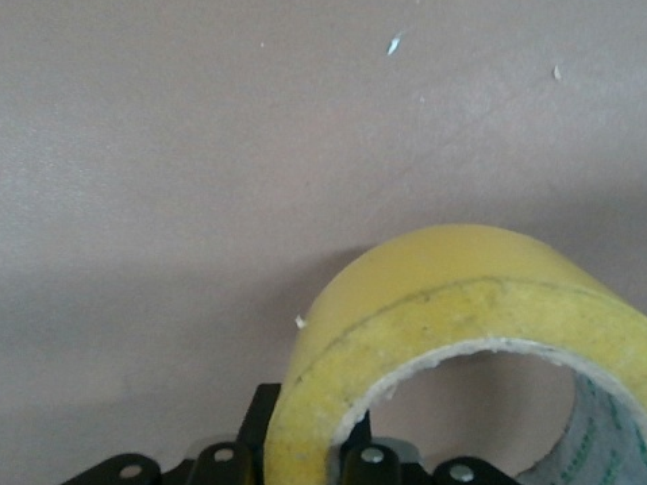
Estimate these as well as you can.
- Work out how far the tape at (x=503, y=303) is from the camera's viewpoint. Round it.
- 11 cm
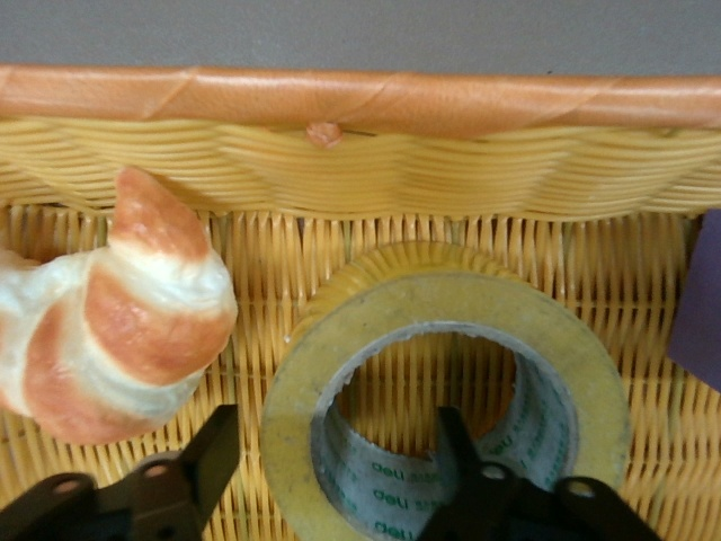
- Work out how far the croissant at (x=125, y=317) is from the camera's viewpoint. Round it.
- 12 cm
